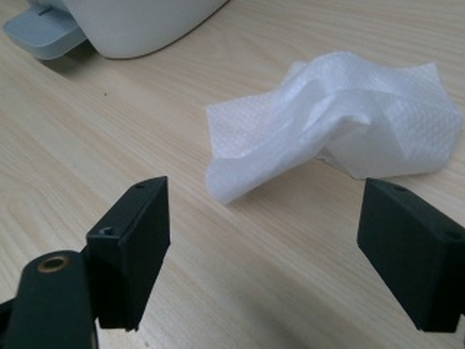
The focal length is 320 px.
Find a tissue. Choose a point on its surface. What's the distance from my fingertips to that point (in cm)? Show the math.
Where the fingertips would meet: pixel (258, 192), depth ~ 11.2 cm
Tissue: pixel (340, 124), depth ~ 11.3 cm
Forward = object depth - fingertip depth = 11.3 - 11.2 = 0.1 cm
Right of the fingertips ~ 2.9 cm
Down from the fingertips ~ -2.4 cm
Total distance = sqrt(forward**2 + right**2 + down**2) = sqrt(0.1**2 + 2.9**2 + (-2.4)**2) = 3.8 cm
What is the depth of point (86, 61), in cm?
24.9
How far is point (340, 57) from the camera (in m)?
0.174
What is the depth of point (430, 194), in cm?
14.5
